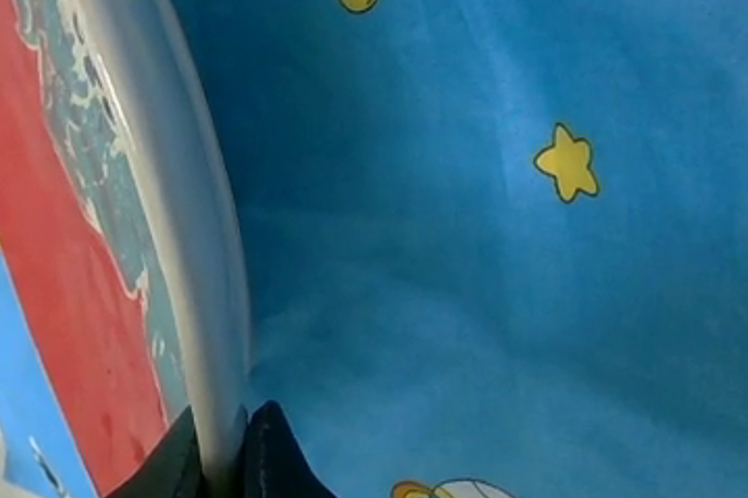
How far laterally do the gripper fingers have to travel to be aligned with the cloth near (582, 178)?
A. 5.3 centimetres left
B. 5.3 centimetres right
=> B
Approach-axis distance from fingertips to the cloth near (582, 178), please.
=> 1.3 centimetres.
